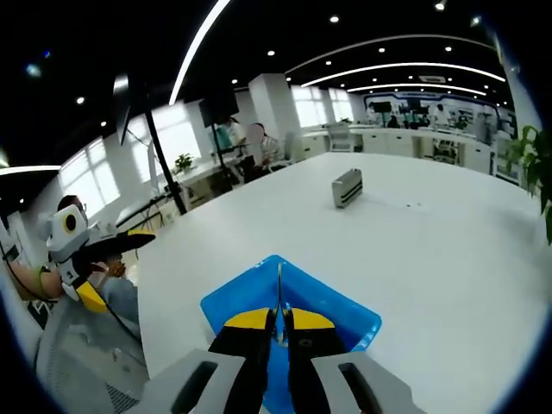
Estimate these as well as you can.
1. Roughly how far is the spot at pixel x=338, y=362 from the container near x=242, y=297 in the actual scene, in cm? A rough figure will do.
20 cm
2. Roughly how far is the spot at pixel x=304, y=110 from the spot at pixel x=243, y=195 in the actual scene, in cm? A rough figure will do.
545 cm
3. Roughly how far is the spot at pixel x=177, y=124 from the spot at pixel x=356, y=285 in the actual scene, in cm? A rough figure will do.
458 cm
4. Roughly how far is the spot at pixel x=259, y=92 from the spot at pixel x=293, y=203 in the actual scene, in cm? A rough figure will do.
402 cm
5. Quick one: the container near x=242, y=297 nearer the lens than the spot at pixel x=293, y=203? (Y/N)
Y
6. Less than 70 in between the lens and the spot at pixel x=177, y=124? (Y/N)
N
